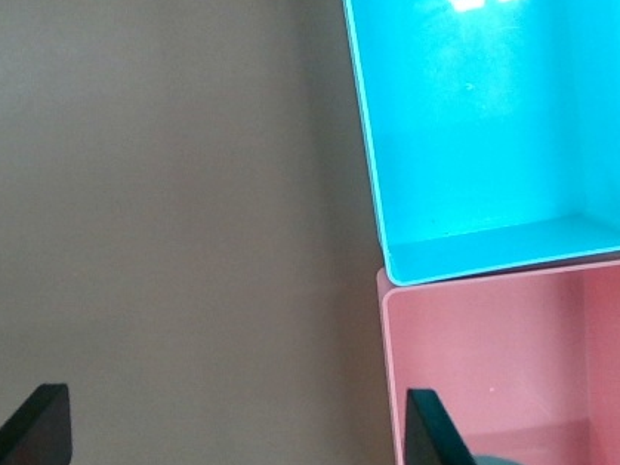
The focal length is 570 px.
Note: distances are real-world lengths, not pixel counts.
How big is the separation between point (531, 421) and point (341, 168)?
35.1 cm

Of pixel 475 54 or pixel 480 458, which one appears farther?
pixel 480 458

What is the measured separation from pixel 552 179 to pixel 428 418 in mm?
537

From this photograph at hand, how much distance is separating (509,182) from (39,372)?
548 millimetres

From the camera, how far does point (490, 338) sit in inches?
24.89

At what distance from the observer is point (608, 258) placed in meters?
0.61

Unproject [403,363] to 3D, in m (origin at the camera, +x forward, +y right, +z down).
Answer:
(0.633, 0.099, 0.140)

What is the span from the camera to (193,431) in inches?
25.31

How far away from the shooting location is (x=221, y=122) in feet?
1.92

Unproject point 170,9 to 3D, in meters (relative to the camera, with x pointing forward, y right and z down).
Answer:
(0.566, -0.143, -0.228)

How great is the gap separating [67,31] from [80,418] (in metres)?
0.42

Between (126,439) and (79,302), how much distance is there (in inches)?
6.43

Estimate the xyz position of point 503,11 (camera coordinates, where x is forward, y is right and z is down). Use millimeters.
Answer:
(576, 197, -225)

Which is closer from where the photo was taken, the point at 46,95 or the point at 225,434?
the point at 46,95

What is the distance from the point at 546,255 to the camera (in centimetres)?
53.0

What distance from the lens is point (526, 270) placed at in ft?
1.85

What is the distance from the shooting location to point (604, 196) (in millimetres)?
579

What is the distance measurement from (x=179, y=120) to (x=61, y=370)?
0.30 metres

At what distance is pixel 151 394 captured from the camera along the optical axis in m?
0.63

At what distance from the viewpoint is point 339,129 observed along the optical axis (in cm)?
59.0

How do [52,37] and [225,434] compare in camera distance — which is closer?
[52,37]
